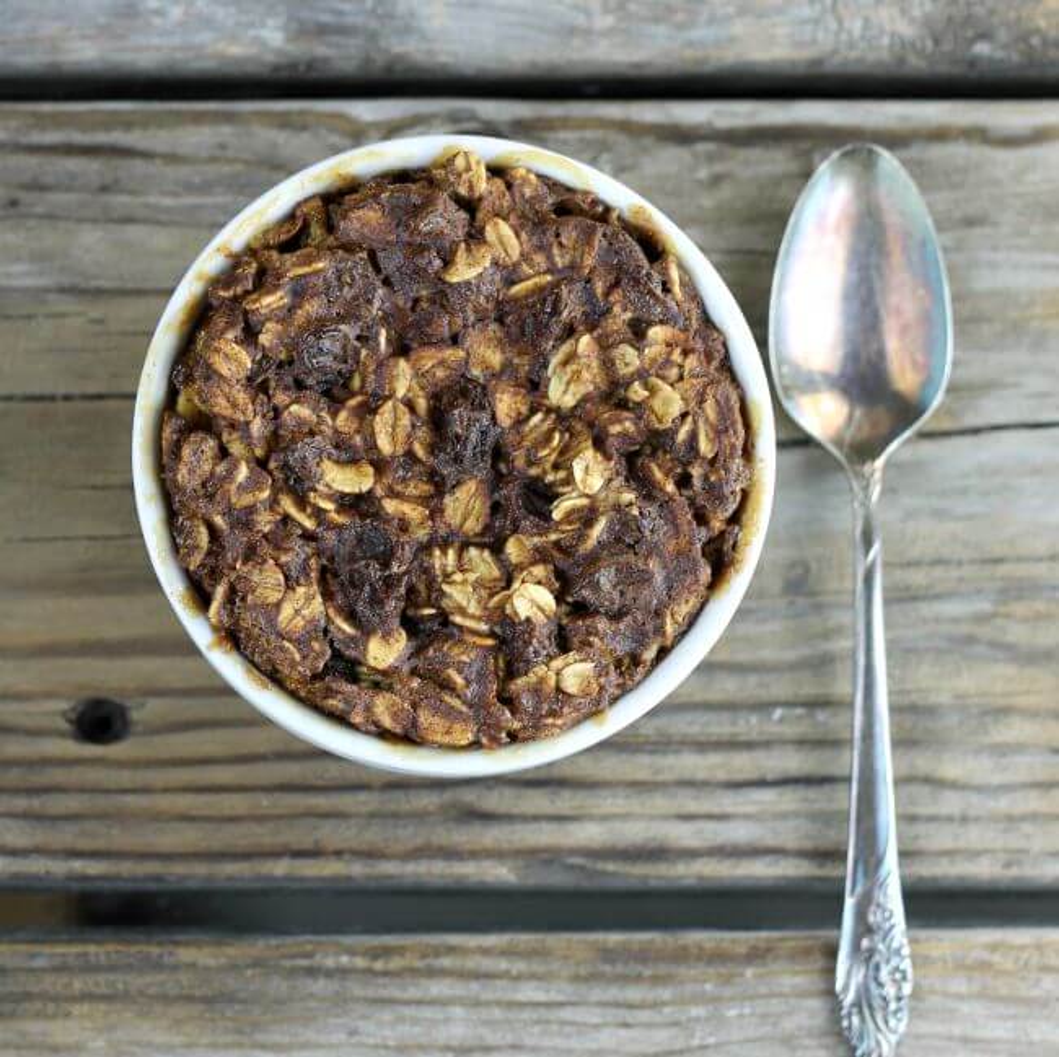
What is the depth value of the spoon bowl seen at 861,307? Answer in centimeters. ~34.5 cm.
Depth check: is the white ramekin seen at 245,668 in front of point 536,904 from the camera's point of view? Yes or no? Yes.
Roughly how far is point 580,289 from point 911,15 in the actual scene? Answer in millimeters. ~102 mm.
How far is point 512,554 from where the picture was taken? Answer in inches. ~11.7 in.
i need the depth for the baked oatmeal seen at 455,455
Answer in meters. ~0.293 m.
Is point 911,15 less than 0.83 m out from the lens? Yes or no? Yes.
